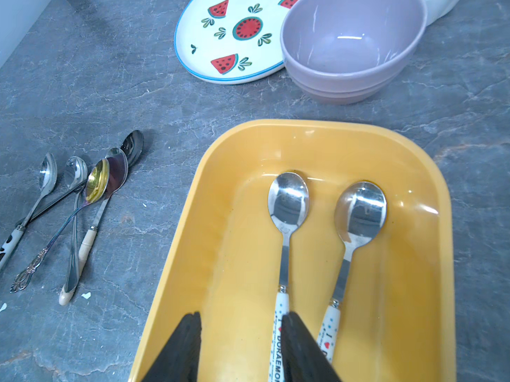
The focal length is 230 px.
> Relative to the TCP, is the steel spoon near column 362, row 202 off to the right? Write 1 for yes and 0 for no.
1
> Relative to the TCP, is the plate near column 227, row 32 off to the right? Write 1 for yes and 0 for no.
0
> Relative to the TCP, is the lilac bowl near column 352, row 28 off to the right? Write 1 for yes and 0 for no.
1
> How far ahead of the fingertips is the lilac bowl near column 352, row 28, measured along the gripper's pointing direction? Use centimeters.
21.7 cm
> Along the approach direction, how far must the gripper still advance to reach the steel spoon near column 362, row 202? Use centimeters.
10.1 cm
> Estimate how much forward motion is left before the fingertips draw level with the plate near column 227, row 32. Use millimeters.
320 mm
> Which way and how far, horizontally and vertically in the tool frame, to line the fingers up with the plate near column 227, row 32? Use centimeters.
left 2.1 cm, up 12.7 cm
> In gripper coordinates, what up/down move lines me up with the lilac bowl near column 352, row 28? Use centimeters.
up 12.0 cm
